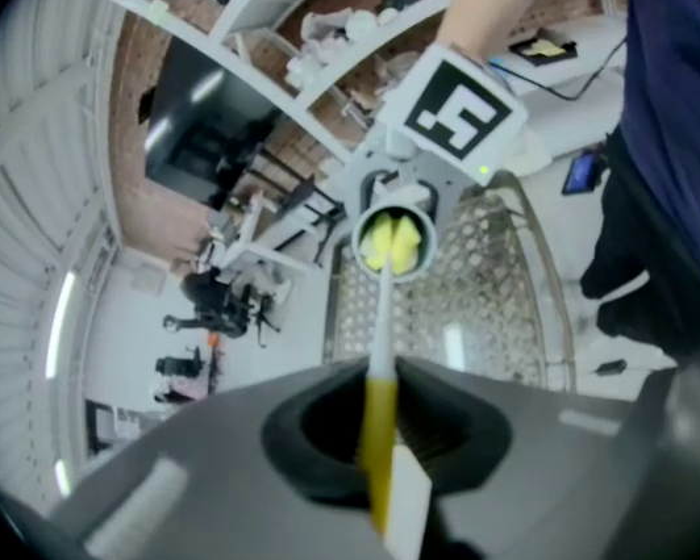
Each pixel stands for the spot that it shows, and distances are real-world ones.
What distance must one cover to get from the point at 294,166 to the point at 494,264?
1688mm

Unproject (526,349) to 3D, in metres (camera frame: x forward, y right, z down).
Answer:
(0.266, 0.309, 0.134)

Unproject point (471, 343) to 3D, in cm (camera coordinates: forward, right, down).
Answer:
(34.0, 23.5, 13.2)

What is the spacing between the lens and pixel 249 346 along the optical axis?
8.421ft

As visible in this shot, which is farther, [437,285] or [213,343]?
[213,343]

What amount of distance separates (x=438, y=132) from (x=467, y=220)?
392 mm

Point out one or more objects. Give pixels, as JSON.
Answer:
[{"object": "brush", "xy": [379, 371]}]

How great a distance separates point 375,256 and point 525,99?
4.350 ft

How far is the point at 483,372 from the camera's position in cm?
30.9

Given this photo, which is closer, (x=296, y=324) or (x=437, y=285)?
(x=437, y=285)

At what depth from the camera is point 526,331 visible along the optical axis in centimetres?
27.3

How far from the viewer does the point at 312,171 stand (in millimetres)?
1566

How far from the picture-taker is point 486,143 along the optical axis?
0.088m

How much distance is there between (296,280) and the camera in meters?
2.091

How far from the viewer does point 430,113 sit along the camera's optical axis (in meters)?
0.087

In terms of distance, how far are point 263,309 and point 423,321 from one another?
87.22 inches

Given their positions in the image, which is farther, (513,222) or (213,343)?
(213,343)

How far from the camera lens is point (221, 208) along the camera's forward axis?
4.537 feet
